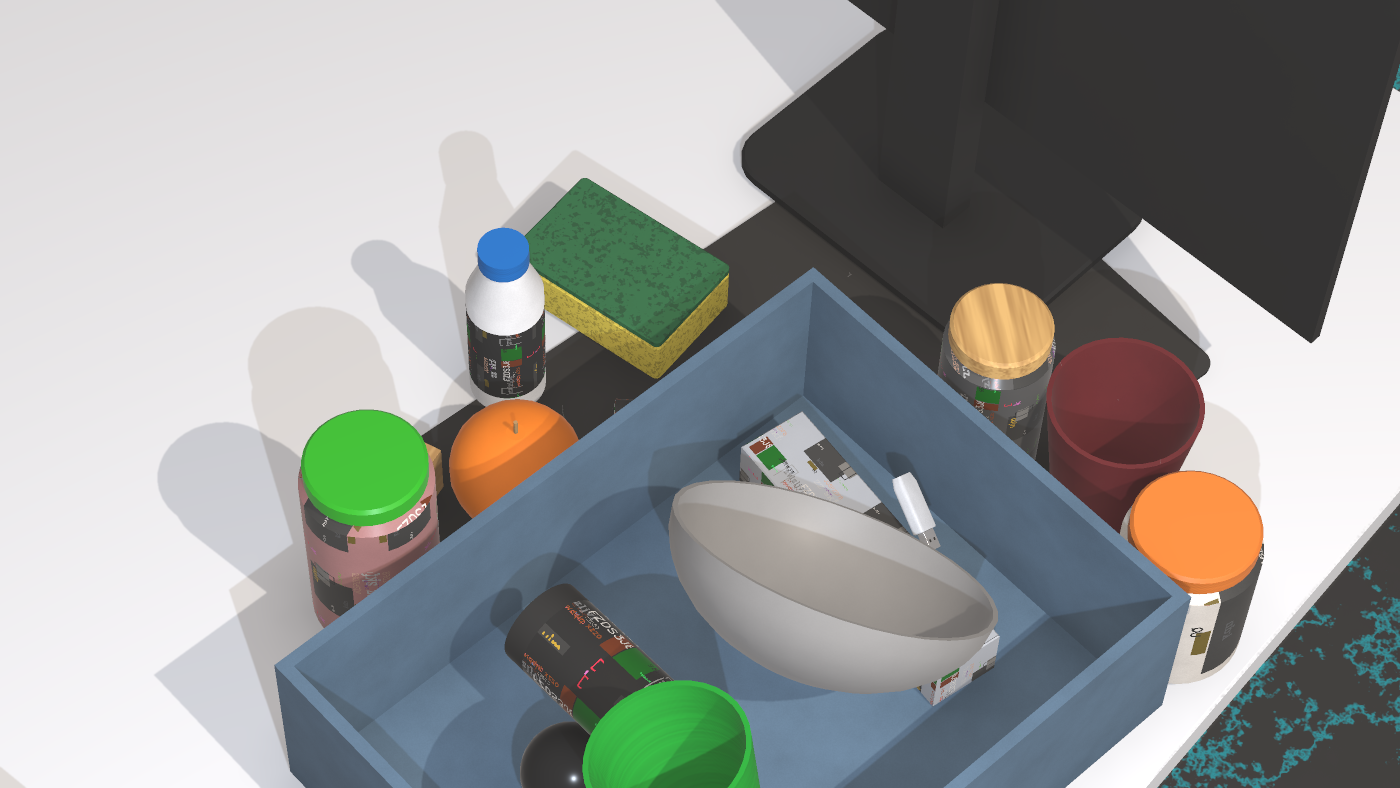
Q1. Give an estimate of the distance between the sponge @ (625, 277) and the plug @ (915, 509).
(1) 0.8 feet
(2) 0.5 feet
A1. 1

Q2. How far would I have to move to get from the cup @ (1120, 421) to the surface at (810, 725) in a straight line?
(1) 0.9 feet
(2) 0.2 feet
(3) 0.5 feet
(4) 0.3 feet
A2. 1

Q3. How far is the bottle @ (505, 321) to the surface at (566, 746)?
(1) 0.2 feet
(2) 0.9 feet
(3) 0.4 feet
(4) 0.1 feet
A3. 2

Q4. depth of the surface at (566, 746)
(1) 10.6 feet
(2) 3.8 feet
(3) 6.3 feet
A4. 3

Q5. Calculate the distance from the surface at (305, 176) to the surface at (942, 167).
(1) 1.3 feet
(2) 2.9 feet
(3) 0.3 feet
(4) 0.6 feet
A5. 1

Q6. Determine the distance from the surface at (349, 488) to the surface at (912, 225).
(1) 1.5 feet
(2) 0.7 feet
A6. 1

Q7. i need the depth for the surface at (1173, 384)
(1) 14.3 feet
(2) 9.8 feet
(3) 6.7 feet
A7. 3

